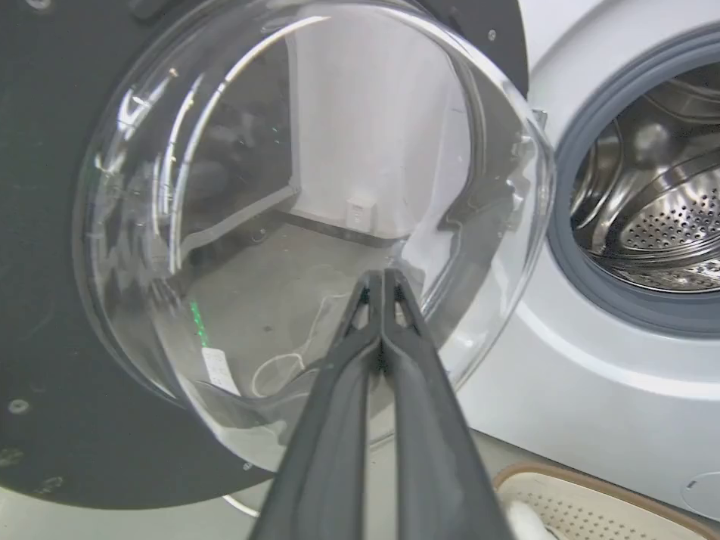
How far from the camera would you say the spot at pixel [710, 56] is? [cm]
28.5 cm
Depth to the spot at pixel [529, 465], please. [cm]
44.8 cm
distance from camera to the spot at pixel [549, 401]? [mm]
525 mm
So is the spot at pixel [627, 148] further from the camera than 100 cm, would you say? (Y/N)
N
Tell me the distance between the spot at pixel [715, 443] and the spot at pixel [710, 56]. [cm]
46.6 cm
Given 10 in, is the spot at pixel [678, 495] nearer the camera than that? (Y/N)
N
